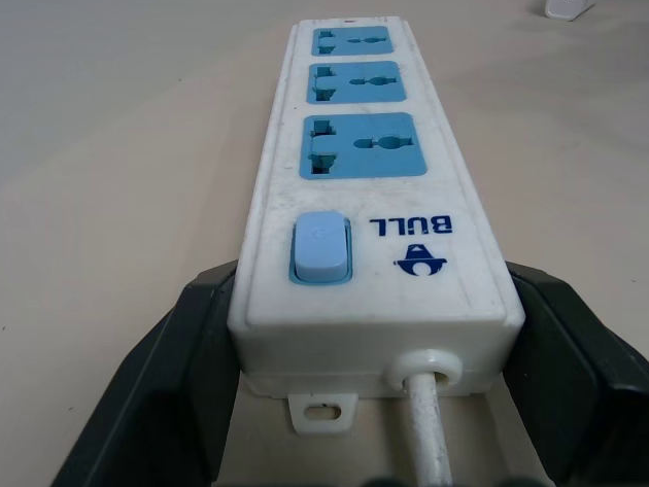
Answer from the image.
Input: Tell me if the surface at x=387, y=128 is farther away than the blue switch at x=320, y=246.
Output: Yep.
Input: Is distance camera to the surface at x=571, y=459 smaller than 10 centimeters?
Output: Yep.
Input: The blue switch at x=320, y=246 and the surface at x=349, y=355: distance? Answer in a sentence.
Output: In the real scene, the blue switch at x=320, y=246 and the surface at x=349, y=355 are separated by 22 millimeters, point to point.
